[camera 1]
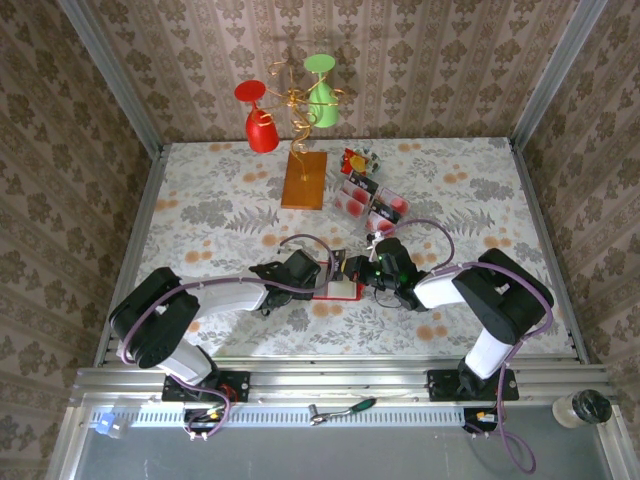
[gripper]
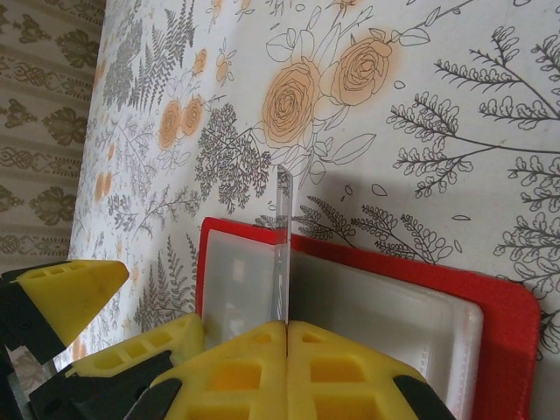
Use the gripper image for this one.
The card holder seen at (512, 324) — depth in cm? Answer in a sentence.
Looking through the camera, the card holder seen at (512, 324) is about 8.1 centimeters away.
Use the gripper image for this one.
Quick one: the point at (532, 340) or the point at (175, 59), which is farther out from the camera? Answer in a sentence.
Given the point at (175, 59) and the point at (532, 340), the farther one from the lens is the point at (175, 59).
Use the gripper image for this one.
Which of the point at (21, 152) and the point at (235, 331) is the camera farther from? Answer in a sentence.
Comparing how far the point at (21, 152) and the point at (235, 331) are from the camera, the farther is the point at (21, 152).
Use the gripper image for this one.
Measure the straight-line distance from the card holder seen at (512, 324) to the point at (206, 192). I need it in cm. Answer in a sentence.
Taking depth into account, the card holder seen at (512, 324) and the point at (206, 192) are 17.1 centimeters apart.
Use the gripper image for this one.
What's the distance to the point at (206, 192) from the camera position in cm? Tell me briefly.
The depth of the point at (206, 192) is 21.3 centimeters.
